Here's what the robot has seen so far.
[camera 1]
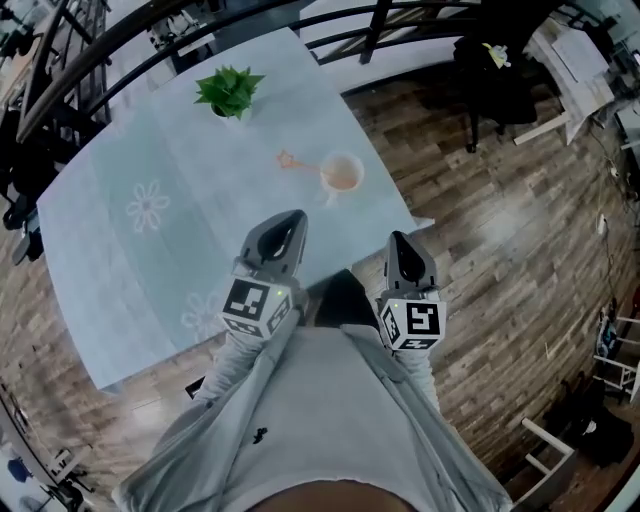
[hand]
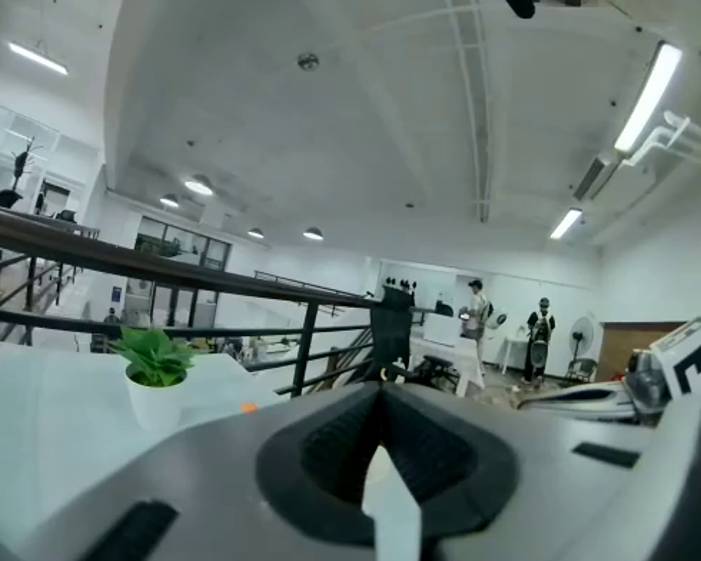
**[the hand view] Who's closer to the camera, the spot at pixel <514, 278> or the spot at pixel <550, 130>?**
the spot at pixel <550, 130>

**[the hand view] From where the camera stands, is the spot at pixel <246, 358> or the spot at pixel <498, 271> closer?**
the spot at pixel <498, 271>

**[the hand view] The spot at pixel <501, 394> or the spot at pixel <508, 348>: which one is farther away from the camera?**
the spot at pixel <508, 348>

